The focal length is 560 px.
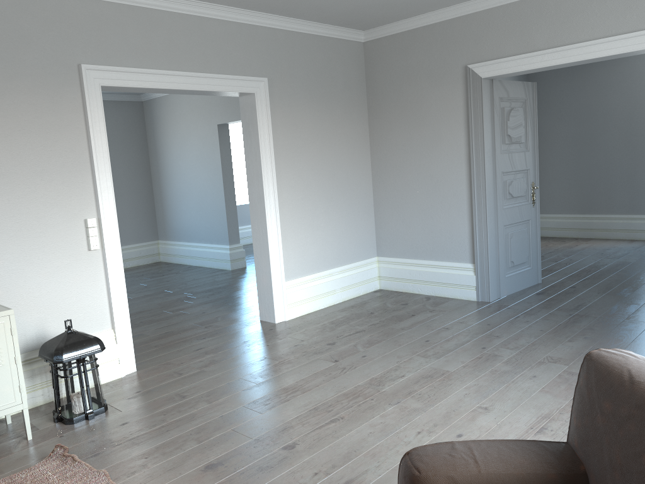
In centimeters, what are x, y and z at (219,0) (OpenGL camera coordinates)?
(-80, 186, -436)

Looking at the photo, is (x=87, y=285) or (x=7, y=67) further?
(x=87, y=285)

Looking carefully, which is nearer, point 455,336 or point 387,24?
point 455,336

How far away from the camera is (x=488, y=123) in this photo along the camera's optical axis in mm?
5132

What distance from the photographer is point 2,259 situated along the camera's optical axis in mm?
3487

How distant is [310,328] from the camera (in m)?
4.90

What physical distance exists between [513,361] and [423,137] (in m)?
2.57

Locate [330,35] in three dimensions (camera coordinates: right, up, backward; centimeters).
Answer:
(8, 200, -551)

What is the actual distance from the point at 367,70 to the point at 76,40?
10.0ft

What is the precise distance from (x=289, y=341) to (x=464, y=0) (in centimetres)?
333

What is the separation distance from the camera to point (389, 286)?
6.08 m

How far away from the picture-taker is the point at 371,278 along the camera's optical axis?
6.07 metres

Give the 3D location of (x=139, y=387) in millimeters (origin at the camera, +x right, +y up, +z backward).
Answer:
(-1248, -1019, -3810)

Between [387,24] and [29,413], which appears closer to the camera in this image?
[29,413]

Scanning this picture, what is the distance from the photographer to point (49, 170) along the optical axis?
12.0 feet

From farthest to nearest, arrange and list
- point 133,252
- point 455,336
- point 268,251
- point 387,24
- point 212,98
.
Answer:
point 133,252
point 212,98
point 387,24
point 268,251
point 455,336

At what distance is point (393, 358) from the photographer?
4.00m

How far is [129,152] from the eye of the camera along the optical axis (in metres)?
8.99

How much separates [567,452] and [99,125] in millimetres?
3476

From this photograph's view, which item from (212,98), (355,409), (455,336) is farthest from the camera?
(212,98)

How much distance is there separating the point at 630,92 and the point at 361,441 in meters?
7.14

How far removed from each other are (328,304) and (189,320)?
1.37m

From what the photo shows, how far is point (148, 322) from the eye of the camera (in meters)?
5.51
